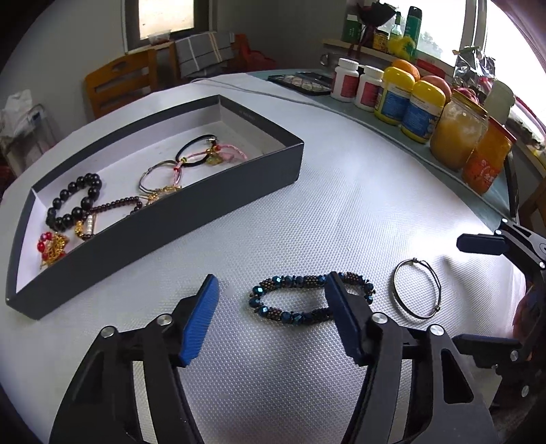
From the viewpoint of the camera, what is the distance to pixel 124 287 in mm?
116

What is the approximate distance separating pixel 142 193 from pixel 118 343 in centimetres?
15.0

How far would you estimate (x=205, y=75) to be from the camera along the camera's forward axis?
0.846 metres

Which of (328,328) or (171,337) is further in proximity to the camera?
(328,328)

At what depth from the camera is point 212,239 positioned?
146 millimetres

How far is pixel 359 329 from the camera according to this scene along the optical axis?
70 millimetres

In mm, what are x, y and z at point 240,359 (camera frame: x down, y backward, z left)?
(74, -98, 18)

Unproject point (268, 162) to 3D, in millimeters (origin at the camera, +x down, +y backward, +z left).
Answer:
(-46, -147, 3)

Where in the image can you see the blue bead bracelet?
(312,297)

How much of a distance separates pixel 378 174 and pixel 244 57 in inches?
42.40

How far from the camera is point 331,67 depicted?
1.757 ft

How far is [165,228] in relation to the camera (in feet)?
0.423

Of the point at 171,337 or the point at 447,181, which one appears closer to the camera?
the point at 171,337

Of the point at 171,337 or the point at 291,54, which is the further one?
the point at 291,54

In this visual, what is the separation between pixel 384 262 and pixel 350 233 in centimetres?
3.5

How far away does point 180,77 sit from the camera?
0.798 metres

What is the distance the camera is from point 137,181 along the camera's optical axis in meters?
0.180

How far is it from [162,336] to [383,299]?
0.131m
